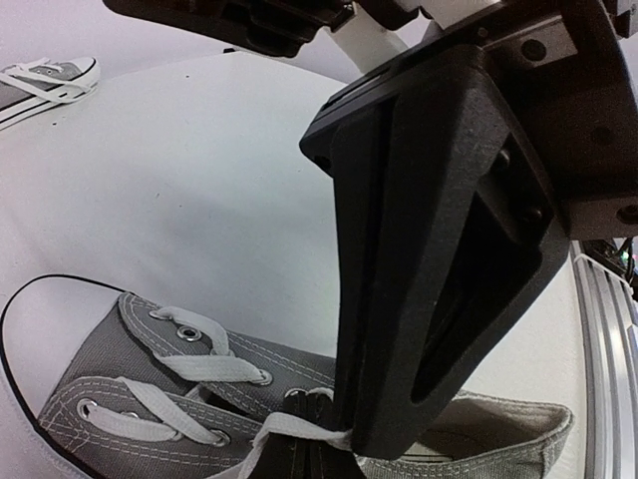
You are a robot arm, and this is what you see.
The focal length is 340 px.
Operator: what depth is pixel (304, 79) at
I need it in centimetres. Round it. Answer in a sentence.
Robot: The range from the camera to pixel (304, 79) is 58 centimetres.
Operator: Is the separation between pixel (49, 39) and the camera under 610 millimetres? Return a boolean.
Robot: True
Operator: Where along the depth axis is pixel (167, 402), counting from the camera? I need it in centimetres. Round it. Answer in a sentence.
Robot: Seen from the camera, pixel (167, 402) lies at a depth of 10 centimetres.
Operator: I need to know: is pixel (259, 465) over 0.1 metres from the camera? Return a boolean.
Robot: False
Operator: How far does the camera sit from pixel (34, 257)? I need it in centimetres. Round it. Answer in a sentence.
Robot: Measured from the camera, pixel (34, 257) is 18 centimetres away.
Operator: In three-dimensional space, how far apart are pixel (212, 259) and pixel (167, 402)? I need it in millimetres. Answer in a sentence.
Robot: Pixel (212, 259) and pixel (167, 402) are 124 millimetres apart.
